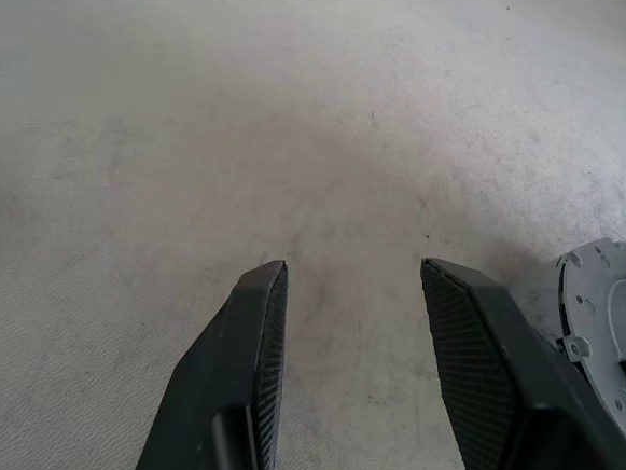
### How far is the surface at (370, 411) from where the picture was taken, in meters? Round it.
approximately 0.12 m

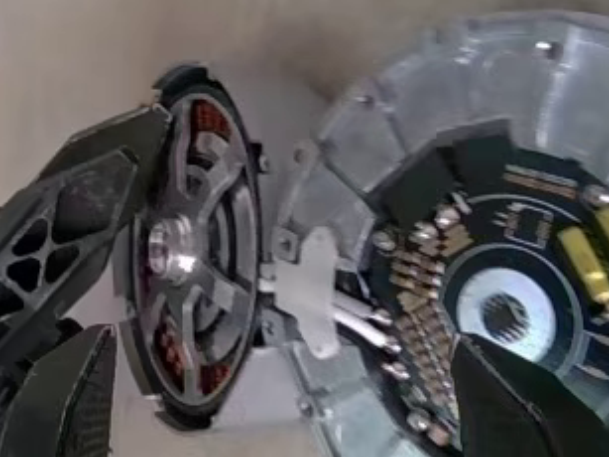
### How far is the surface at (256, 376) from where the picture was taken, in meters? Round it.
approximately 0.18 m

